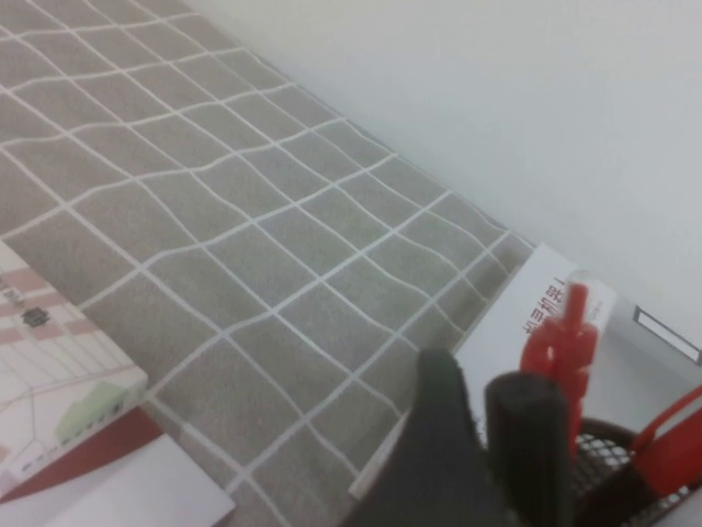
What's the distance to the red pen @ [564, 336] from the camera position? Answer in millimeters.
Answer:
145mm
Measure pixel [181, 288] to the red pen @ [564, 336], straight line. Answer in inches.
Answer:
7.4in
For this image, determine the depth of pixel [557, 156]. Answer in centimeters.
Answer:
41.9cm
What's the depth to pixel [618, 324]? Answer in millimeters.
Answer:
367mm
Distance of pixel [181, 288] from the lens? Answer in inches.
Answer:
11.5in
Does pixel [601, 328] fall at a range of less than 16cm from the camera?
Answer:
No
